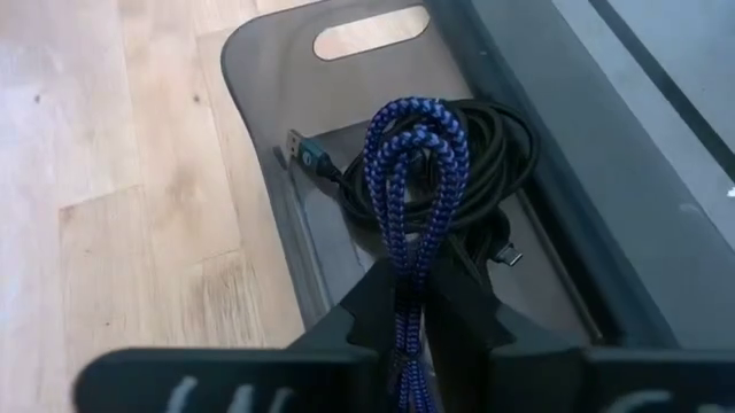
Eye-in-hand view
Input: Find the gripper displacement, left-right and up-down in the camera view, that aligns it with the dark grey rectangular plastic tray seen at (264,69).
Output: Correction is 5.5 cm to the left and 5.6 cm up.
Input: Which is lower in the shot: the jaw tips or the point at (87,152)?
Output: In the shot, the jaw tips appear lower than the point at (87,152).
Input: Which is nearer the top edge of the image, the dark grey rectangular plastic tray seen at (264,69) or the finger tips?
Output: The dark grey rectangular plastic tray seen at (264,69) is nearer the top of the image than the finger tips.
